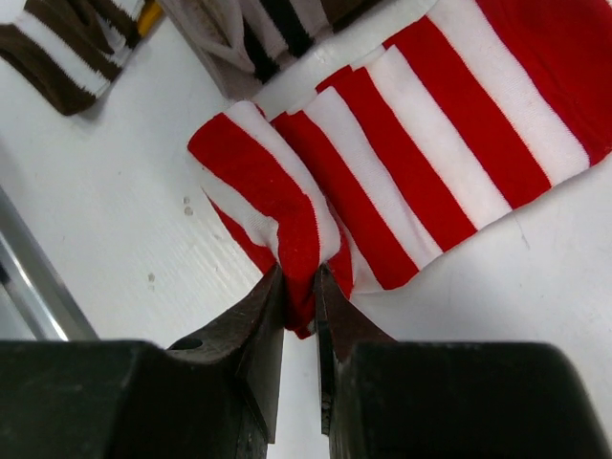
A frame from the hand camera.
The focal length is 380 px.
(1) please estimate depth for the red-white striped sock at pixel [430, 142]
I need it in centimeters. Just the number.
Solution: 15.1
(2) Pick the farther one: the spot at pixel [283, 269] or the spot at pixel [28, 49].
Solution: spot at pixel [28, 49]
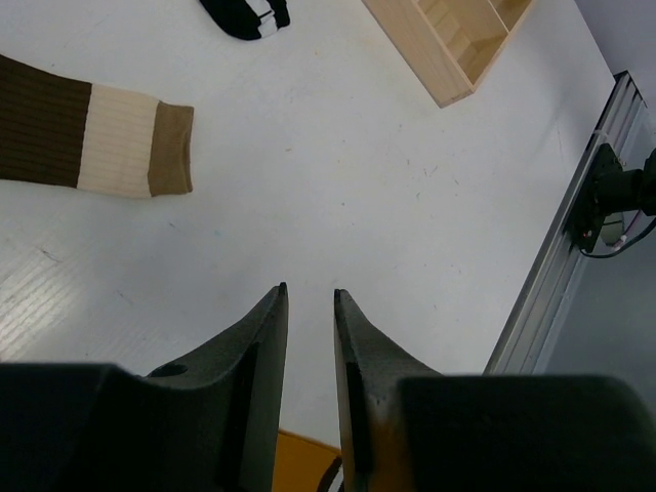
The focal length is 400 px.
(3) please estimate depth for the spot at pixel [115, 341]
I need it in centimeters. Just the number.
Solution: 29.2
(4) Pick the farther one: the spot at pixel [395, 60] or the aluminium rail at pixel [574, 256].
Solution: aluminium rail at pixel [574, 256]
